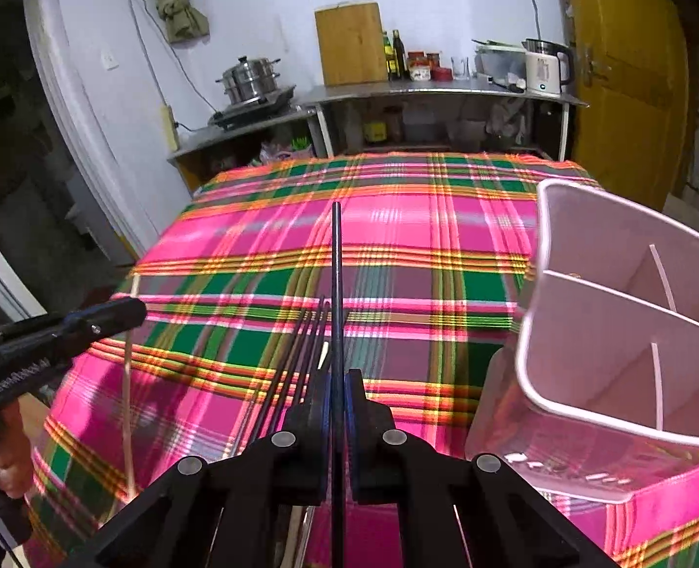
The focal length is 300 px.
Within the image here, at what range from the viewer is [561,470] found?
0.106 meters

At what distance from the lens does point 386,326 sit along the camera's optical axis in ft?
0.783

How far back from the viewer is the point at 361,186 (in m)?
0.413

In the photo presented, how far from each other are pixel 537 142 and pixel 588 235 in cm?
153.0

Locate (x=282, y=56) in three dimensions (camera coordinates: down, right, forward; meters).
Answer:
(-1.171, -0.317, 1.190)

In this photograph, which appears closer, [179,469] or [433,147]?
[179,469]

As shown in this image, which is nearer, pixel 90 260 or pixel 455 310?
pixel 455 310

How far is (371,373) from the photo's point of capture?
211mm

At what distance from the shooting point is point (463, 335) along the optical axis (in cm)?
22.0

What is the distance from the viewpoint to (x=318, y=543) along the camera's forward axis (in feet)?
0.427

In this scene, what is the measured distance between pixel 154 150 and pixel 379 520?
146.4cm

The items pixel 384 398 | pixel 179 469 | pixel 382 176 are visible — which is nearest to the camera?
pixel 179 469

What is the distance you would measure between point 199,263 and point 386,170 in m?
0.304

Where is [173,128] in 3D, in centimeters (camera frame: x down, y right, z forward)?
(-74.0, -79.4, 108.9)

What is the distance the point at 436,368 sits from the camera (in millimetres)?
205

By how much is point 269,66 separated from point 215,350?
1.319m

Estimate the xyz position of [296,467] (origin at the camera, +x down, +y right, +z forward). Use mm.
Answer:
(47, -13, 66)

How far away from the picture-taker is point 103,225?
1.410m

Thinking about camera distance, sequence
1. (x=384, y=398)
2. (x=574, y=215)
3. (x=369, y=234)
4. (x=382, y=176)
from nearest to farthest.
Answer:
(x=574, y=215) → (x=384, y=398) → (x=369, y=234) → (x=382, y=176)

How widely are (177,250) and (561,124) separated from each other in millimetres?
1433

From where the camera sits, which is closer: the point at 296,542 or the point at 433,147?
the point at 296,542

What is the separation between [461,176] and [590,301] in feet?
1.175

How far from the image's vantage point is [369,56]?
3.644 ft
